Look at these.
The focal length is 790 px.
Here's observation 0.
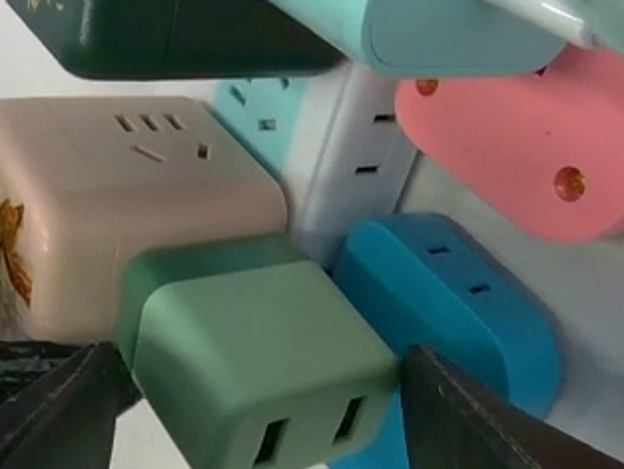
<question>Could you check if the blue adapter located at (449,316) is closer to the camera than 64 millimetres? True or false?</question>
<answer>False.</answer>
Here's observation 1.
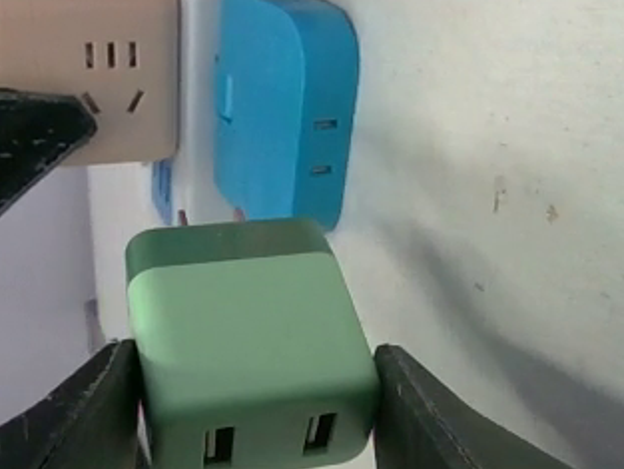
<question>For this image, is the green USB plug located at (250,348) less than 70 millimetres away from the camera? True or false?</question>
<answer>False.</answer>
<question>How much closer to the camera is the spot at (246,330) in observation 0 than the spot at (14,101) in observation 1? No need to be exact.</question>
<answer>70 millimetres.</answer>
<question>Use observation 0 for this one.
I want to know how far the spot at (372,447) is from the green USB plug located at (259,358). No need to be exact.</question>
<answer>52 millimetres.</answer>
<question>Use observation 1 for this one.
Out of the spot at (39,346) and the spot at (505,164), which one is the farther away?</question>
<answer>The spot at (39,346).</answer>
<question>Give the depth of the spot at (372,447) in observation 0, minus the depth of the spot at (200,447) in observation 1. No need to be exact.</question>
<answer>48 millimetres.</answer>
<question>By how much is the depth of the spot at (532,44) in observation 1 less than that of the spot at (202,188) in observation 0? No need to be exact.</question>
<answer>29 millimetres.</answer>
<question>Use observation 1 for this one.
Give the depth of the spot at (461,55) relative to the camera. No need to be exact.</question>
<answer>158 millimetres.</answer>
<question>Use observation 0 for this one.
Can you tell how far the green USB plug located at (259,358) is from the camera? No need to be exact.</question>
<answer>140 millimetres.</answer>
